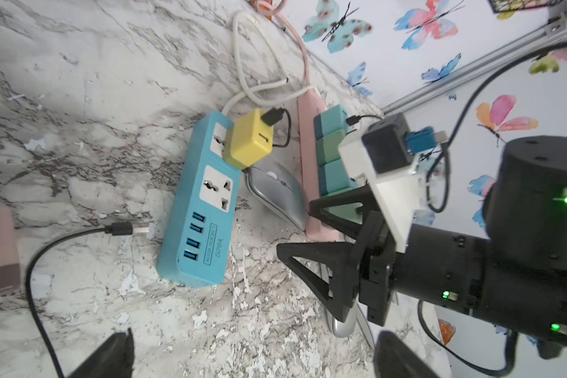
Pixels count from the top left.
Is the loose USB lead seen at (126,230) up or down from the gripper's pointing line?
The gripper should go down.
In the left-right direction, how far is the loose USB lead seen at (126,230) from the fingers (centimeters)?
Probably 9.3 centimeters to the left.
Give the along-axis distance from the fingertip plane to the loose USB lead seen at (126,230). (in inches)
Looks like 4.7 inches.
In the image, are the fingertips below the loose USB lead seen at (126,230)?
Yes.
